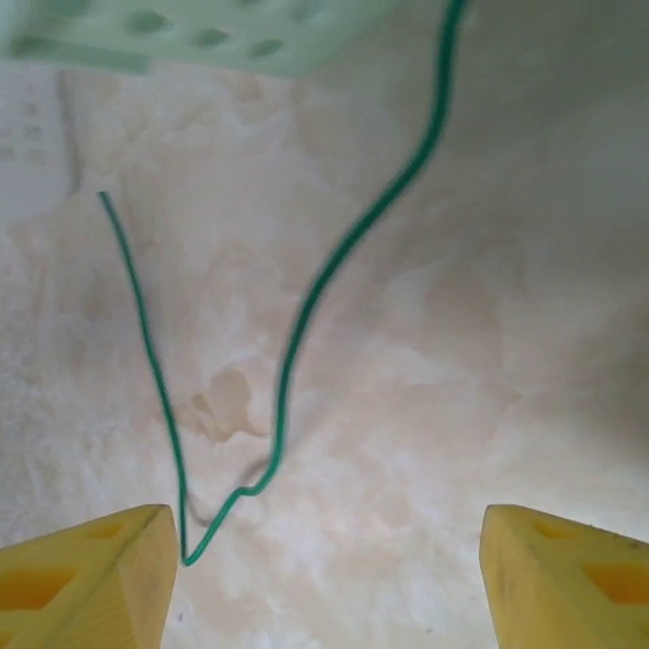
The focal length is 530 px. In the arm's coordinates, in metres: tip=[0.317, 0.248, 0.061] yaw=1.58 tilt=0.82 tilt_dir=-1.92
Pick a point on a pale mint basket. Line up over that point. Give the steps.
Pale mint basket: at (267, 37)
Going straight down, the gripper lands at: (475, 449)
Gap right in the image ≈ -0.038 m
Gap up in the image ≈ 0.093 m
Image right, in the arm's axes = (cos(yaw), sin(yaw)) = (cos(1.58), sin(1.58)) = (-0.009, 1.000)
Image up, in the arm's axes = (-sin(yaw), cos(yaw)) = (-1.000, -0.009)
Move = gap right × image right + gap up × image up = -0.038 × (-0.009, 1.000) + 0.093 × (-1.000, -0.009) = (-0.093, -0.039) m
New position = tip + move = (0.317, 0.248) + (-0.093, -0.039) = (0.224, 0.209) m
Distance to move = √((-0.093)² + (-0.039)²) = 0.101 m
Already lined up (within 0.02 m)? 0.101 ≥ 0.02, so no
